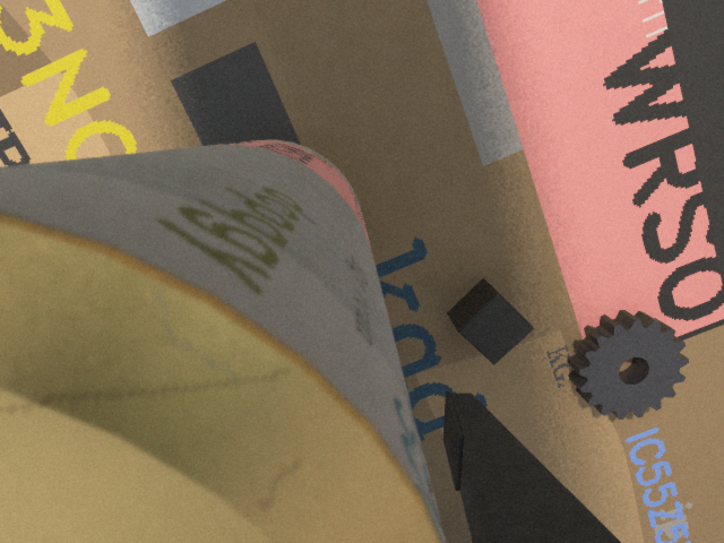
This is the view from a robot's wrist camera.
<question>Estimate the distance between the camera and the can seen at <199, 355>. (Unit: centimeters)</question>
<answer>1.9 cm</answer>
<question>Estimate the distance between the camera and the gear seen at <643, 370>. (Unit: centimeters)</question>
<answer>16.2 cm</answer>
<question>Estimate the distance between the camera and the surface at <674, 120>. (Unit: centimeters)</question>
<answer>14.6 cm</answer>
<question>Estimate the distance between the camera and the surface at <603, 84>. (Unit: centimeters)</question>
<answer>14.2 cm</answer>
